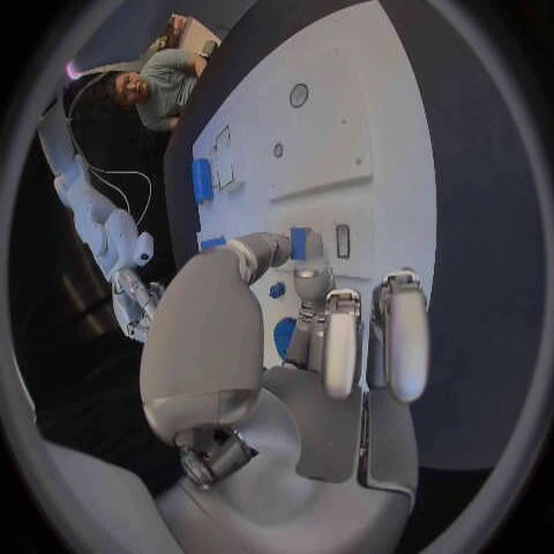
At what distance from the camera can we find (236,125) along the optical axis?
0.172 m

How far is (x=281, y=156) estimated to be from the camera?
0.473 ft

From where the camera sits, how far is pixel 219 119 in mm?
199

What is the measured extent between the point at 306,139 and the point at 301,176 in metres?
0.029

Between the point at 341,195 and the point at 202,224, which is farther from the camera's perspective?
the point at 202,224

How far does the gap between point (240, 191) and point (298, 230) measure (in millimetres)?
116

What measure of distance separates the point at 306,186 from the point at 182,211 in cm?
38.5

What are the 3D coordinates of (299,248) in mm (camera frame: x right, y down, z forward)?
(18, -20, 133)

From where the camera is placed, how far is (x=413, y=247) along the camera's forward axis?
9.5 cm

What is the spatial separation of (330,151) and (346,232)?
0.058 m

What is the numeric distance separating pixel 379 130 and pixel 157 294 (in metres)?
0.406

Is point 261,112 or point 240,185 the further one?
point 240,185

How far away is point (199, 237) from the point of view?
309 mm

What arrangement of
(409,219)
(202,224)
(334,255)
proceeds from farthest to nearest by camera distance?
(202,224), (334,255), (409,219)

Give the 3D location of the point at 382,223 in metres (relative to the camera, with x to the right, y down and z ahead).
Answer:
(0.084, -0.035, 0.107)

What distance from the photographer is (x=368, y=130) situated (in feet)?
0.304

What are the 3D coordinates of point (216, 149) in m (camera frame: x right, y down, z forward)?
(-0.094, -0.155, 0.196)

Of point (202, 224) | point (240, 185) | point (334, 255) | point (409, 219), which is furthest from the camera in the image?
point (202, 224)

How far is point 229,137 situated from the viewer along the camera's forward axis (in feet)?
0.559

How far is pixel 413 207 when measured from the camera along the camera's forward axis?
3.48 inches

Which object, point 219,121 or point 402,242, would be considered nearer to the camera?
point 402,242

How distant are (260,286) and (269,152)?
5.52 inches

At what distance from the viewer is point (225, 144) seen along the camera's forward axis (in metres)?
0.177
